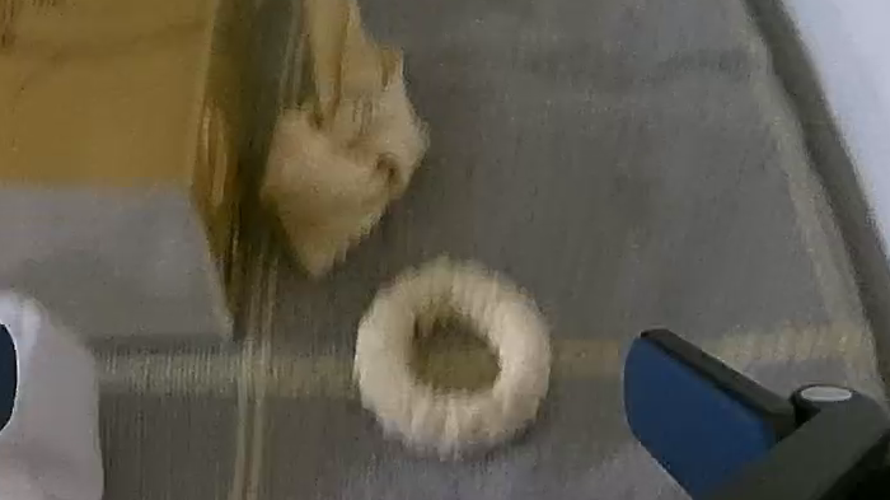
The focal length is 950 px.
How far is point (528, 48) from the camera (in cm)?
28.0
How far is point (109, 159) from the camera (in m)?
0.19
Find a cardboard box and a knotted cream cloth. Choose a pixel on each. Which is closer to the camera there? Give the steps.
Cardboard box: at (41, 121), depth ≈ 20.1 cm
Knotted cream cloth: at (352, 144), depth ≈ 24.0 cm
Comparison: 20.1 < 24.0
Closer to the camera: cardboard box
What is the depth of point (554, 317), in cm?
22.0
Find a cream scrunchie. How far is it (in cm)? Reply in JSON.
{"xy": [436, 420], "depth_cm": 19.5}
